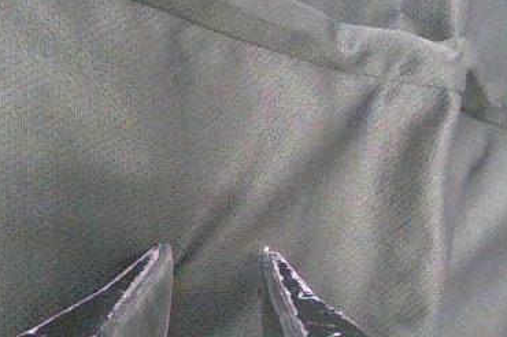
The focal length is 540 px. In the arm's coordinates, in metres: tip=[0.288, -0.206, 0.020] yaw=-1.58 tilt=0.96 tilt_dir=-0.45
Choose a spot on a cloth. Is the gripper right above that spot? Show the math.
Cloth: at (69, 67)
Going straight down, the gripper lands at: (184, 253)
Error right in the picture ≈ -0.035 m
Error up in the picture ≈ 0.053 m
Picture right, in the arm's axes = (cos(yaw), sin(yaw)) = (cos(-1.58), sin(-1.58)) = (-0.009, -1.000)
Picture up, in the arm's axes = (-sin(yaw), cos(yaw)) = (1.000, -0.009)
Move = error right · picture right + error up · picture up = -0.035 · (-0.009, -1.000) + 0.053 · (1.000, -0.009) = (0.053, 0.035) m
Goal = tip + move = (0.288, -0.206) + (0.053, 0.035) = (0.341, -0.171) m
Distance to move = √(0.053² + 0.035²) = 0.064 m
Lined up (within 0.02 m)? 0.064 ≥ 0.02, so no
